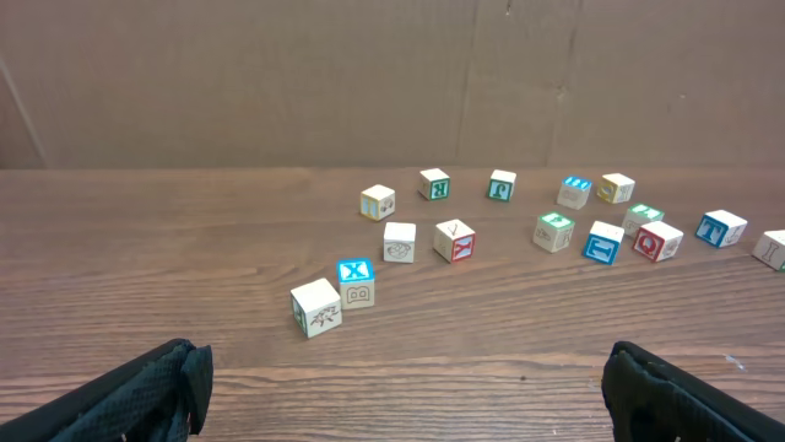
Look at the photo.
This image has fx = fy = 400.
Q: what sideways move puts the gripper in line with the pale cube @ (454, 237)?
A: 6.1cm right
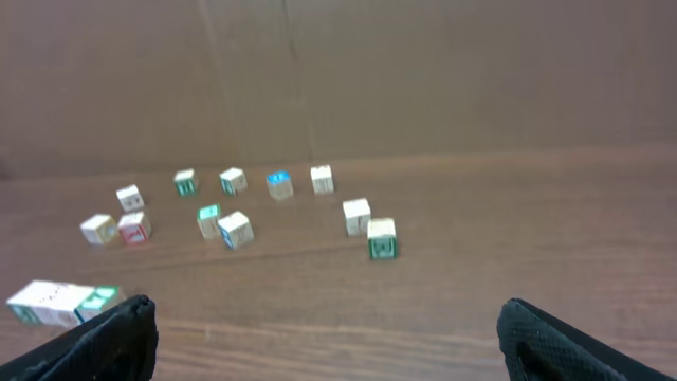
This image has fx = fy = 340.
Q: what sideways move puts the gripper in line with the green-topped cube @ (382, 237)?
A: 4.8cm right
